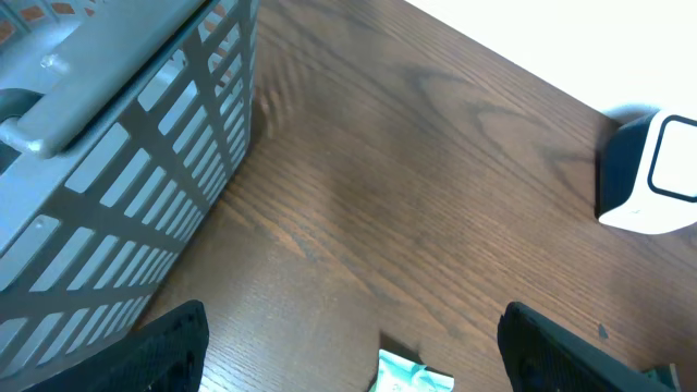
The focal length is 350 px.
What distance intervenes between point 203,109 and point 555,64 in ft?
1.452

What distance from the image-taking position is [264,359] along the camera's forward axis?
12.60 inches

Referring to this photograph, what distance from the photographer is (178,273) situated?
326 millimetres

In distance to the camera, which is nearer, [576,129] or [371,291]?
[371,291]

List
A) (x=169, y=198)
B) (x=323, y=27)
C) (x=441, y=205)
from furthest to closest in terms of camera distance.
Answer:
(x=323, y=27) → (x=441, y=205) → (x=169, y=198)

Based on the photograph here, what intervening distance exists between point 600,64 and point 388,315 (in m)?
0.382

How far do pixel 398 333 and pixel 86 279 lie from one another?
271 mm

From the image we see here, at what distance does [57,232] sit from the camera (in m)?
0.114

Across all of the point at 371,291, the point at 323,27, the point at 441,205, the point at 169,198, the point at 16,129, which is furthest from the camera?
the point at 323,27

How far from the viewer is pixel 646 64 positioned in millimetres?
389

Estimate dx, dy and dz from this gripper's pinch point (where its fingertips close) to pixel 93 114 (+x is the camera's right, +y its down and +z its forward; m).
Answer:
(-0.070, -0.056, 0.001)

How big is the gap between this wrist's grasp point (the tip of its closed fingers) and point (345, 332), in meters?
0.262

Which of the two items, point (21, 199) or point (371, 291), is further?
point (371, 291)

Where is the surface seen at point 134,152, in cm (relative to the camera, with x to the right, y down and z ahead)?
(-8.3, -1.7, 13.4)

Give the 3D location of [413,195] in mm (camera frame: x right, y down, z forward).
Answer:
(68, -1, 390)

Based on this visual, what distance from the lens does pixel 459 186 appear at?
0.403 m

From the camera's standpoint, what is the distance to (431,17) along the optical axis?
46.4 cm

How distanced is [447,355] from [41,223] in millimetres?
342

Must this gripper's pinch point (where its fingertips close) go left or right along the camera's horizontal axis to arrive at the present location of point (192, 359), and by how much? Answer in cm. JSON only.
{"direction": "left", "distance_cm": 4.0}

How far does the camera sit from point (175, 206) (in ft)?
0.692

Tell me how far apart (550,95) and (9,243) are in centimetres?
53.2

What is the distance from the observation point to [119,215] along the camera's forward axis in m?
0.148

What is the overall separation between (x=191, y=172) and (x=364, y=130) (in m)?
0.232

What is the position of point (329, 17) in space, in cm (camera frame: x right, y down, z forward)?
(-2.7, -22.1, 43.5)

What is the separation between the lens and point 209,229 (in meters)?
0.342

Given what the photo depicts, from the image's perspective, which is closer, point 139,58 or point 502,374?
point 139,58

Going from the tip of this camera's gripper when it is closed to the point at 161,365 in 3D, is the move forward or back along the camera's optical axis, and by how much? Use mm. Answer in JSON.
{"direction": "back", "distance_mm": 19}
